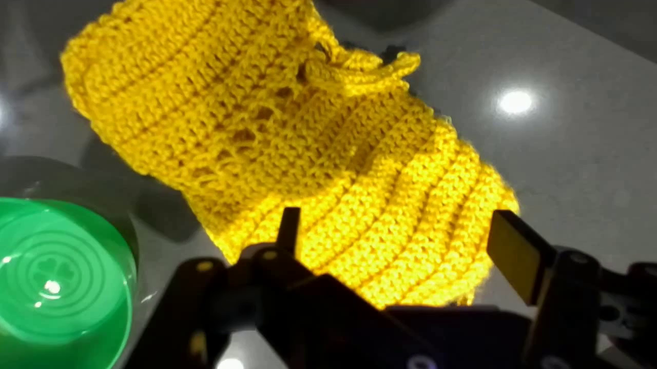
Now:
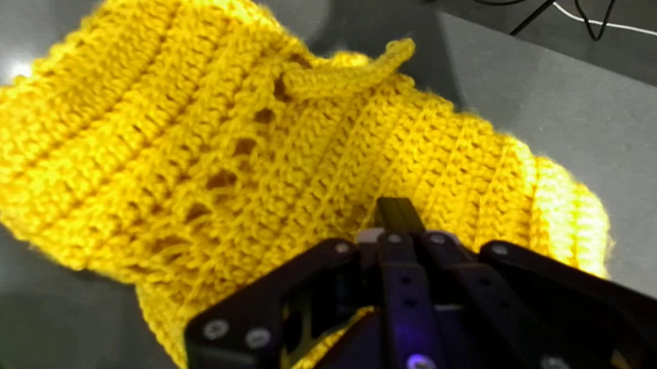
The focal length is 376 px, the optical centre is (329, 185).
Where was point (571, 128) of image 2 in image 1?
[544, 88]
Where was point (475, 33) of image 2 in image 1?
out of view
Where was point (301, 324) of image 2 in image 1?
on the gripper
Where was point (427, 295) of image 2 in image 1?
on the gripper
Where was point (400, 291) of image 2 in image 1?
on the gripper
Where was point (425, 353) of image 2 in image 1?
on the gripper
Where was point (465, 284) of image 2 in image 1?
on the gripper
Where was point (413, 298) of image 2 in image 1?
on the gripper
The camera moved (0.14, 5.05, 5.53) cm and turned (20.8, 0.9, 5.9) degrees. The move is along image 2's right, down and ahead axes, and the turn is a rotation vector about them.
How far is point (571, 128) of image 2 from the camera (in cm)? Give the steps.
Same point in image 1: (544, 88)
Lens distortion: small
Without the rotation = (544, 88) rotated by (-20.8, -0.9, -5.9) degrees = (525, 206)
Parallax in y = 206 - 128 = 78 px
Pixels from centre = 206 - 185 = 21 px
Depth = (focal length · move down - pixels from centre · move ahead) / parallax = (376 · 5.05 - 21 · 5.53) / 78 = (1898.8 - 116.13) / 78 = 1782.67 / 78 = 22.9 cm
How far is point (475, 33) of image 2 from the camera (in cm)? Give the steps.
Same point in image 1: out of view, so can't triangulate
Depth by eye ≈ 22.8 cm
